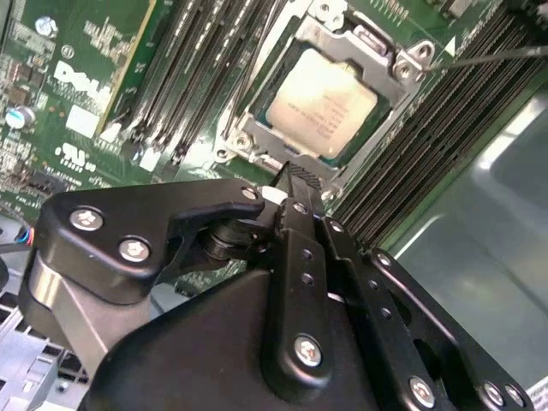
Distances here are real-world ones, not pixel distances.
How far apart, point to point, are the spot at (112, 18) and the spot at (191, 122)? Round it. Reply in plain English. That's roughly 6 centimetres.
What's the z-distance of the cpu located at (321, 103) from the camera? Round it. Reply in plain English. The cpu located at (321, 103) sits about 16 centimetres away.
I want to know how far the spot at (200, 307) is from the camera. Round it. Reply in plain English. That's 7 centimetres.
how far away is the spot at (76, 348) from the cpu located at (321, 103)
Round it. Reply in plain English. It's about 14 centimetres.
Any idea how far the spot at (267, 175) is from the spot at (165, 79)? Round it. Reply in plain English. I get 7 centimetres.
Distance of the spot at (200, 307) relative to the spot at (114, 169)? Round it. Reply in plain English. I'd say 13 centimetres.
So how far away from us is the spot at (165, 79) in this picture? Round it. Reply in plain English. Estimated at 16 centimetres.
